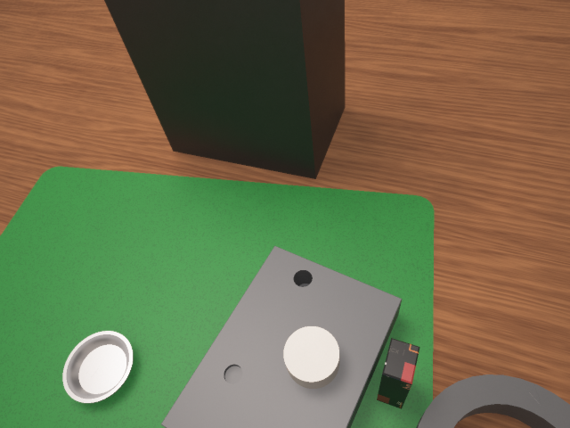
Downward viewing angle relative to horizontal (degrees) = 53
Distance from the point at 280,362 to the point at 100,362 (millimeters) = 145
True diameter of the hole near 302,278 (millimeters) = 14
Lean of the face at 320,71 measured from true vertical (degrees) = 0
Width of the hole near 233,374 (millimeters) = 13
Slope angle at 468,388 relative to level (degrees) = 0
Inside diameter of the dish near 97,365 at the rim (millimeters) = 47
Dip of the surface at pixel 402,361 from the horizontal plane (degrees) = 0
